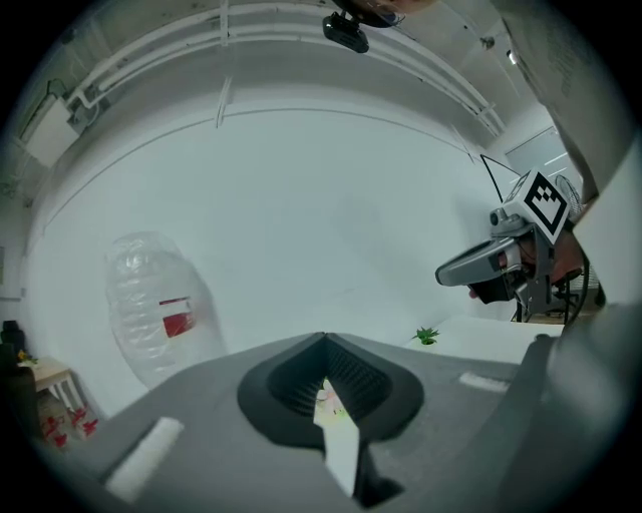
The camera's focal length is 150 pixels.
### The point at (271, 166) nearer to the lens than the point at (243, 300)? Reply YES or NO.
NO.

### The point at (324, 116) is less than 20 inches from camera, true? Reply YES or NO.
NO.

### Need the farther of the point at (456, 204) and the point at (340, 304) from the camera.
The point at (456, 204).

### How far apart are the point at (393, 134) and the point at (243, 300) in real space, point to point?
About 50.1 inches.

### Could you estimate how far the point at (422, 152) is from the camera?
About 32.9 inches.

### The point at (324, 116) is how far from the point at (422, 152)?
About 28.4 inches.

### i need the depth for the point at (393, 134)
About 31.2 inches.

